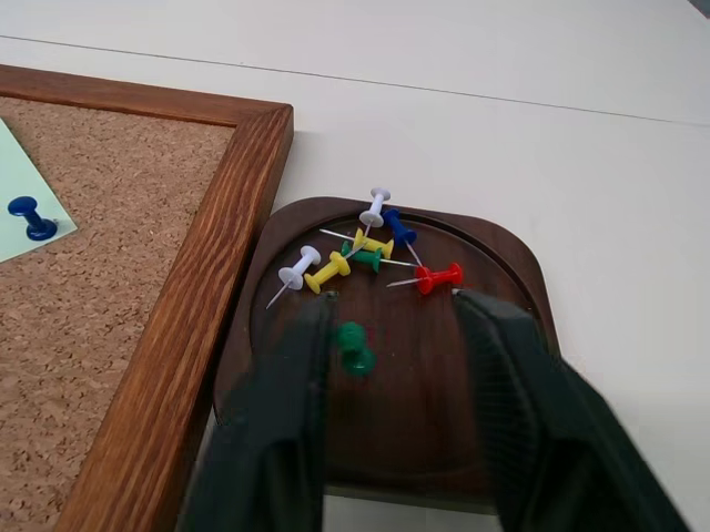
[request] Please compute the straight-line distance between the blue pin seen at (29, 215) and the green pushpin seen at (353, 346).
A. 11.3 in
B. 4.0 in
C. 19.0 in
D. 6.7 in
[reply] B
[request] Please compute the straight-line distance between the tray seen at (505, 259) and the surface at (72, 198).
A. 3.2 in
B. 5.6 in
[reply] B
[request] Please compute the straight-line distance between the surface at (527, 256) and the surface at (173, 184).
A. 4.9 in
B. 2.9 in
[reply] A
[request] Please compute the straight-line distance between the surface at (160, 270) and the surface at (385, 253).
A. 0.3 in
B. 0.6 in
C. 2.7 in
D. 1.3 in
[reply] C
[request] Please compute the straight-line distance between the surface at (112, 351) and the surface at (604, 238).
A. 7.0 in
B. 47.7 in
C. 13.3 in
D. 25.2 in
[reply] A
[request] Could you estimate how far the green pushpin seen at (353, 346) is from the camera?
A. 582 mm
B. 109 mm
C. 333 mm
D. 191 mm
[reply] B
